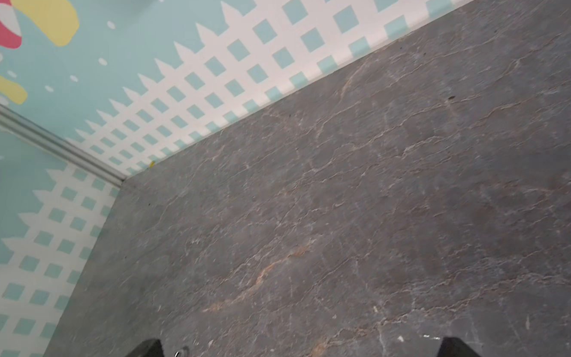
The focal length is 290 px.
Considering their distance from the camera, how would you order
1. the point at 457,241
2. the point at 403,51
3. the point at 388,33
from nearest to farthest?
the point at 457,241 < the point at 403,51 < the point at 388,33

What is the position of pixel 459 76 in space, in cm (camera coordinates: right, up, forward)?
(19.2, 10.4, 31.1)

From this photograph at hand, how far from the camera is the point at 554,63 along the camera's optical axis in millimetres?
253

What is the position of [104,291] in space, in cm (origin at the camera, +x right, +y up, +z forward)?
(-35.8, -21.3, 58.6)

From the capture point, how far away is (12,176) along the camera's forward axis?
730 mm

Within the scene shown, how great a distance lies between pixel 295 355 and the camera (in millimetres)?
269

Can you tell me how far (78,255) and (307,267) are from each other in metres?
0.748

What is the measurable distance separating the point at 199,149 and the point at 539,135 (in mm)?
565

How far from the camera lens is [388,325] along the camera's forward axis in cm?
23.2

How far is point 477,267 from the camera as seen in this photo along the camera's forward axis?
212mm

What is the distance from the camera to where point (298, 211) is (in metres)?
0.361

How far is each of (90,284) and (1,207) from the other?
275mm

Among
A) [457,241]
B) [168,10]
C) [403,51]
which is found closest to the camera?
[457,241]

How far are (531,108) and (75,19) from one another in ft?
2.188

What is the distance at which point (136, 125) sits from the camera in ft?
2.353

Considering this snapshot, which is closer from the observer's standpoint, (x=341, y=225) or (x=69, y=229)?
(x=341, y=225)

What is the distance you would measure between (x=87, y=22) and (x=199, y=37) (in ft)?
0.632

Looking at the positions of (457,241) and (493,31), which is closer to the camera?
(457,241)

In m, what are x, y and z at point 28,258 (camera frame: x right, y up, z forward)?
(-0.603, -0.182, 0.710)

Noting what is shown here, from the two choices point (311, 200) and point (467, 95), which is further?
point (311, 200)

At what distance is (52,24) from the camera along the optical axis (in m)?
0.543

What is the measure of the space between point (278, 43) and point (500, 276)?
1.435 ft

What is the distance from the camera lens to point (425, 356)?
20.4cm
